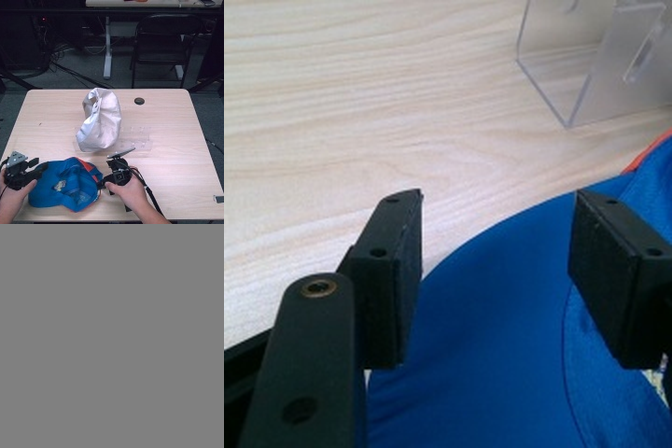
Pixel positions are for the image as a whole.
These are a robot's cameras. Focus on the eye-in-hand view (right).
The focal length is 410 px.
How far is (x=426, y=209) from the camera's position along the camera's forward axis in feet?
0.605

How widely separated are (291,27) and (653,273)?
0.253m

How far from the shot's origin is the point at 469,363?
0.460 feet

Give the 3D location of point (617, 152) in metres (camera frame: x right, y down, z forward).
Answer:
(0.091, -0.039, 0.214)

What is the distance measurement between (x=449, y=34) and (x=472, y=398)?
0.715 ft

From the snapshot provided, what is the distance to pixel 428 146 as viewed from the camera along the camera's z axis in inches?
8.05

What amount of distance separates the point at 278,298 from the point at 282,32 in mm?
169

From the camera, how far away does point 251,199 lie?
0.180 metres

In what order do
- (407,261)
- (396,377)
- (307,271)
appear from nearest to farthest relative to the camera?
(407,261) < (396,377) < (307,271)

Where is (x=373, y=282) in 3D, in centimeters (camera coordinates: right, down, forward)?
(-1.4, 1.1, 7.9)

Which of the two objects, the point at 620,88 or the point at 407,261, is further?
the point at 620,88

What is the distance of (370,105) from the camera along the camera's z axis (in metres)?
0.217

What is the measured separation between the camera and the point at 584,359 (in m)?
0.147

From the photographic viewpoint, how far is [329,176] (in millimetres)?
190

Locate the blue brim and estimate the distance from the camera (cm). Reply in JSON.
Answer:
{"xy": [514, 357], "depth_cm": 14.3}

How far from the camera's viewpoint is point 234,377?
6.9cm

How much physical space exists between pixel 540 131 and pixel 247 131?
0.485 feet

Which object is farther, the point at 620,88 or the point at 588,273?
the point at 620,88
